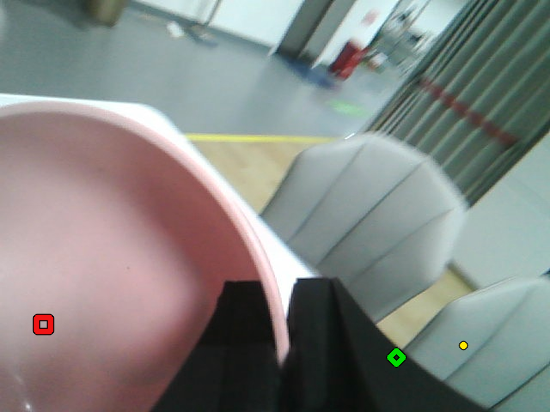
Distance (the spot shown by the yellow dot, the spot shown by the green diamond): 104 cm
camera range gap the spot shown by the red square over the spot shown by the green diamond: 8 cm
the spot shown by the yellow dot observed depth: 99 cm
